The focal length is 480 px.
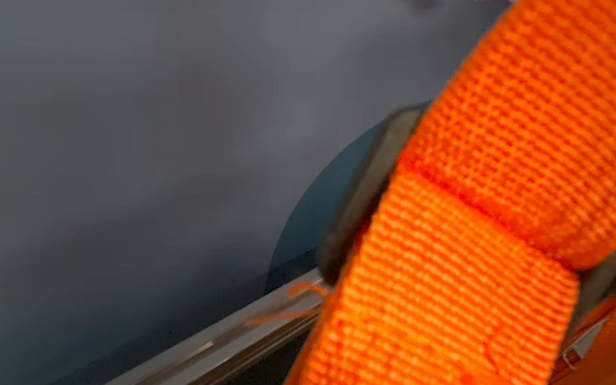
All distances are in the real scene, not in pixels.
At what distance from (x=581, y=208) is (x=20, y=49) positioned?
0.222 metres

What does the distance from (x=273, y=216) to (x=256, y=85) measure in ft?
0.395

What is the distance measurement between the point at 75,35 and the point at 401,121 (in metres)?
0.204

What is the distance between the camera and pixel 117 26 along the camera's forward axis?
232 millimetres

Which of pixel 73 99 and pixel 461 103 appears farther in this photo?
pixel 73 99

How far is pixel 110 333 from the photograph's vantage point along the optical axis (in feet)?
1.171

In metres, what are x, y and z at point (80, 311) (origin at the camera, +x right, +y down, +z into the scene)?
(-0.128, 0.066, 0.327)

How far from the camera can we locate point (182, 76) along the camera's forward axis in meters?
0.265

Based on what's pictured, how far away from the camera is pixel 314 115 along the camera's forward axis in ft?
1.134

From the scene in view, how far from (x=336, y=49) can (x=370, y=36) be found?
0.029 meters

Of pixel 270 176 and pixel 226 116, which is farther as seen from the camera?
pixel 270 176

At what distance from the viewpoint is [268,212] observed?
0.382 metres

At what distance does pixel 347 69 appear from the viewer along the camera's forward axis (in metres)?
0.335

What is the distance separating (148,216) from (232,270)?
103 mm

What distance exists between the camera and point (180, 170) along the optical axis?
305 millimetres

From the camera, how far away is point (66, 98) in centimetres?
24.0

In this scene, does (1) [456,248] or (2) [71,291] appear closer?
(1) [456,248]

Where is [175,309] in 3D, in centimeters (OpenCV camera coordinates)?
(-8.9, 8.0, 38.5)

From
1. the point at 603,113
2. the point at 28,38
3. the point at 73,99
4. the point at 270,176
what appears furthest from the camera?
the point at 270,176

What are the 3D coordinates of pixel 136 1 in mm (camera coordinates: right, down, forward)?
(-69, -76, 229)

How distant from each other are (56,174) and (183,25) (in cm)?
8.8

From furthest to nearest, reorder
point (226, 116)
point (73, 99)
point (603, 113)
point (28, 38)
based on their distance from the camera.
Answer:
point (226, 116) > point (73, 99) > point (28, 38) > point (603, 113)

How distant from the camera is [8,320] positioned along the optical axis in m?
0.299
